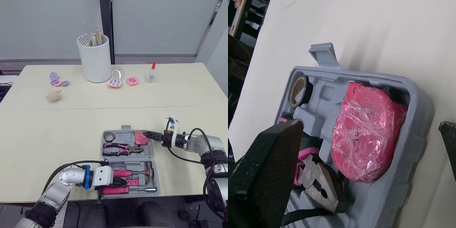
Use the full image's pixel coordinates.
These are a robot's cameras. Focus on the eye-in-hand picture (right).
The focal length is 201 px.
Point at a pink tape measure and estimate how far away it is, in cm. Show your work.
Location: (362, 128)
Edge pixels: (351, 180), (379, 89)
Apparent span = sqrt((379 - 351)^2 + (180 - 89)^2) = 95 px
True span ≈ 5.8 cm
Distance from the camera = focal length * true span / apparent span = 201 * 5.8 / 95 = 12.3 cm
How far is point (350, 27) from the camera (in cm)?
21.7
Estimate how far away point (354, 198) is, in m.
0.14
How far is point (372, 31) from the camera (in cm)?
18.5
